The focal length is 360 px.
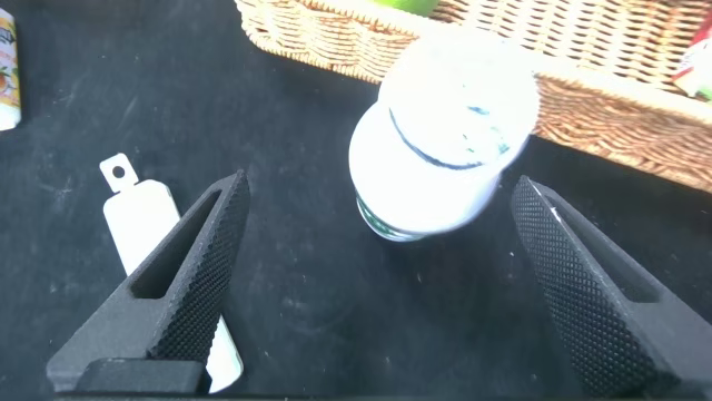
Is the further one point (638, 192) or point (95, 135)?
point (95, 135)

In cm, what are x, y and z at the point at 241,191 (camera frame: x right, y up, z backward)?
(-3.7, 0.4, -11.8)

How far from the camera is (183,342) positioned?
3.08 inches

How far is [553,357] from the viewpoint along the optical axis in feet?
0.653

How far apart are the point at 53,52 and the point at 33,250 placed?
0.432 ft

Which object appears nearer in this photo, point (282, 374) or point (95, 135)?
point (282, 374)

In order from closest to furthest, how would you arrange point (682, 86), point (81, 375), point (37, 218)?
point (81, 375) → point (682, 86) → point (37, 218)

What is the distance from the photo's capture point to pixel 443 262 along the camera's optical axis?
8.23 inches

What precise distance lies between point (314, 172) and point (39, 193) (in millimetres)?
176

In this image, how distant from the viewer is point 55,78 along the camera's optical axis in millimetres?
238

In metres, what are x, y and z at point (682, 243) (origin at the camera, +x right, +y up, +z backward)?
(0.188, -0.022, -0.204)

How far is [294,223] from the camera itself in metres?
0.216

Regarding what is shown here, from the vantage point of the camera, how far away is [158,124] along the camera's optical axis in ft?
0.751

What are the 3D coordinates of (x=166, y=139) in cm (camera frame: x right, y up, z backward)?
(-11.8, 4.1, -22.7)

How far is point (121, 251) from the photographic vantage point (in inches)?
8.21

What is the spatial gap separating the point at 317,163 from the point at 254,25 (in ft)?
0.293

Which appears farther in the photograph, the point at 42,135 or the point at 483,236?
the point at 42,135

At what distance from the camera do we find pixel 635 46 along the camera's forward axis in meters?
0.217

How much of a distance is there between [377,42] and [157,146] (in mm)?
150

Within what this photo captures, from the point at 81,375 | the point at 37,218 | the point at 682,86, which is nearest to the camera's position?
the point at 81,375

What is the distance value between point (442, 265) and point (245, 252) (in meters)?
0.116

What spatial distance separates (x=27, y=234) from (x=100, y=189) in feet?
0.174

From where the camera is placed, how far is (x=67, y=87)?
0.236 meters
